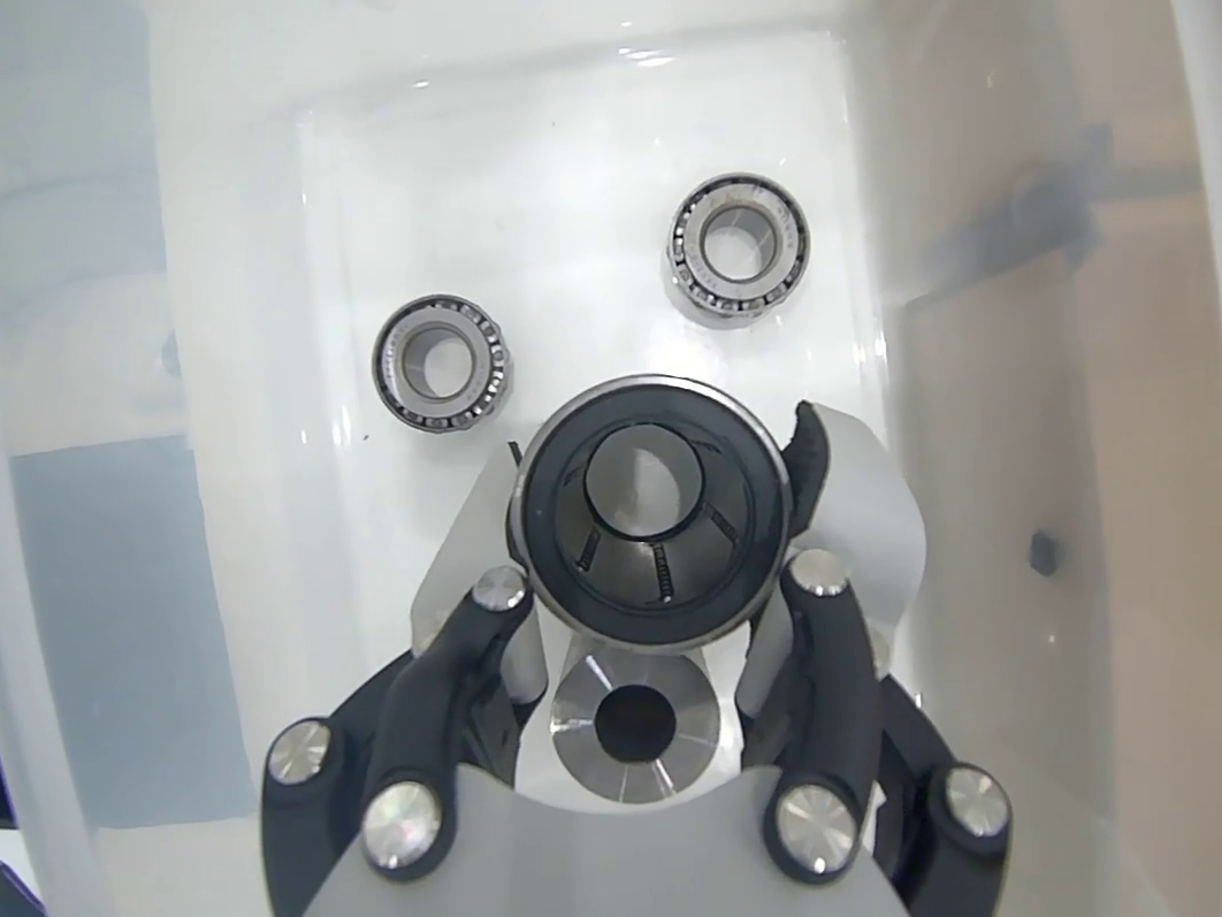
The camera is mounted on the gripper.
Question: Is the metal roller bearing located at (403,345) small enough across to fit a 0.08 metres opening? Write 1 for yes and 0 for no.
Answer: 1

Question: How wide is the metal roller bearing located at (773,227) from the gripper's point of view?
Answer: 0.039 metres

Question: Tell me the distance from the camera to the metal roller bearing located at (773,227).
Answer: 0.148 metres

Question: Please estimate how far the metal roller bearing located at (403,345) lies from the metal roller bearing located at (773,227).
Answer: 0.107 metres

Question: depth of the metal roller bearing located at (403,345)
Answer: 0.153 metres

